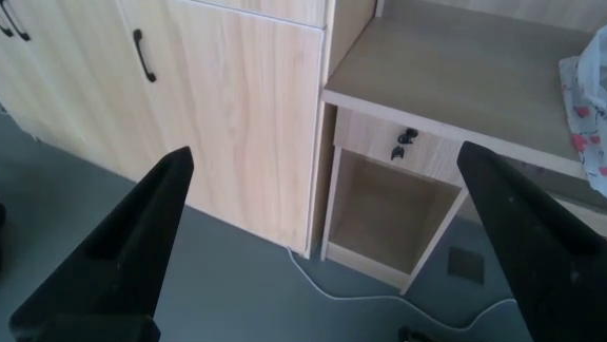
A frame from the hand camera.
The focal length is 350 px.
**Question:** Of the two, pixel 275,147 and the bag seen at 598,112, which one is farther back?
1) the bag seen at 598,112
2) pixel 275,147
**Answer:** 2

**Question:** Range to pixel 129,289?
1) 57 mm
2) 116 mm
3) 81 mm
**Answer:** 3

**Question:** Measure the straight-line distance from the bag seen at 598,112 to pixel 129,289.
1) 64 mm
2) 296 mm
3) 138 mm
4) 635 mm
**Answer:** 4

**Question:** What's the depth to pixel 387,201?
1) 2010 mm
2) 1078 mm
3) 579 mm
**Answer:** 2

